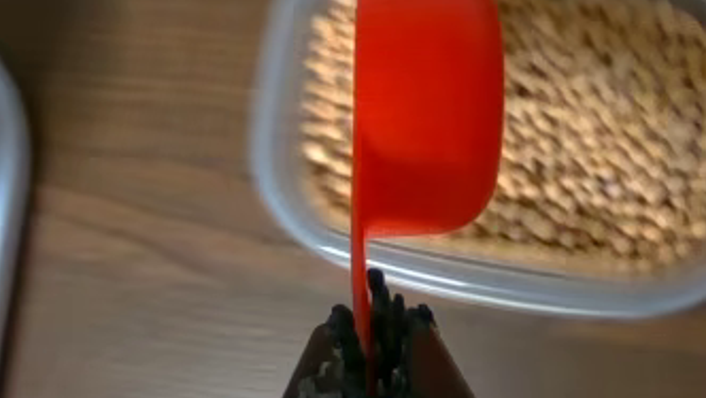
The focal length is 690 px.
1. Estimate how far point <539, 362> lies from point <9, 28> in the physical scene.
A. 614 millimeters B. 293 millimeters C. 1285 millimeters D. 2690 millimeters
B.
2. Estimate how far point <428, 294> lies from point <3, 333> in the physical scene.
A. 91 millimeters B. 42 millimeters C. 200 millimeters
C.
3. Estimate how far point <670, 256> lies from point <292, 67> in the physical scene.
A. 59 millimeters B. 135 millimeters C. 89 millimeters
B.
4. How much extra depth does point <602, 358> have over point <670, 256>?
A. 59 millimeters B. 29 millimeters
A.
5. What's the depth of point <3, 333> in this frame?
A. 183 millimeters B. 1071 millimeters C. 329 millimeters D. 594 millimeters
C.
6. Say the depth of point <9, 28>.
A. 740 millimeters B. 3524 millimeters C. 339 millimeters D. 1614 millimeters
C.
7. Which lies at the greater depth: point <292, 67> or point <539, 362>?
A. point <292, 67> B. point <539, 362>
B.
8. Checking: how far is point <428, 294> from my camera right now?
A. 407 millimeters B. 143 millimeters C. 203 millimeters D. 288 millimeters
D.
